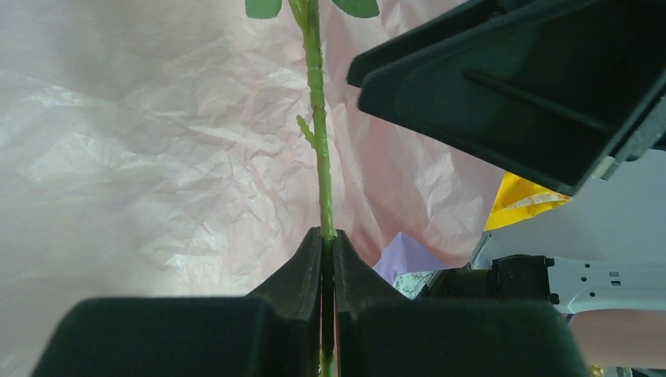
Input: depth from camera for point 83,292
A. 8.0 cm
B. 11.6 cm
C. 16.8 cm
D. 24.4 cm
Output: C
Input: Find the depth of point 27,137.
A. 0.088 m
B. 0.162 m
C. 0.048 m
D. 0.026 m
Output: B
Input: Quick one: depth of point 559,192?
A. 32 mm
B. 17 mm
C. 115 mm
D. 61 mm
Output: C
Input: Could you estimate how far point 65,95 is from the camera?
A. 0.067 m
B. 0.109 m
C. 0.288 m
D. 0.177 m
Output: D
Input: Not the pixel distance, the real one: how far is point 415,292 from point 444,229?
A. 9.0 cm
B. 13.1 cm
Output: B
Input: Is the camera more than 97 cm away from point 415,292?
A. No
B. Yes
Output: A
